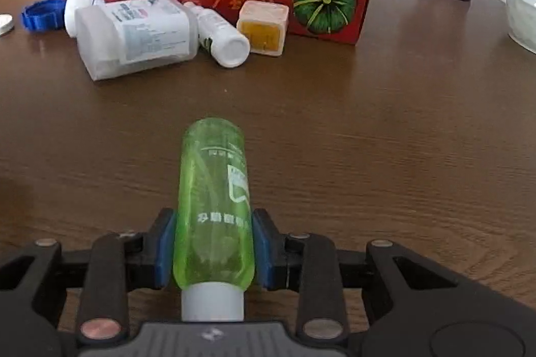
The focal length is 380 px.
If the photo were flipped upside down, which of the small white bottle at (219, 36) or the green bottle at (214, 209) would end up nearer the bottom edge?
The small white bottle
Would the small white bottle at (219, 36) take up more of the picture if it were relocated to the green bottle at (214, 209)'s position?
Yes
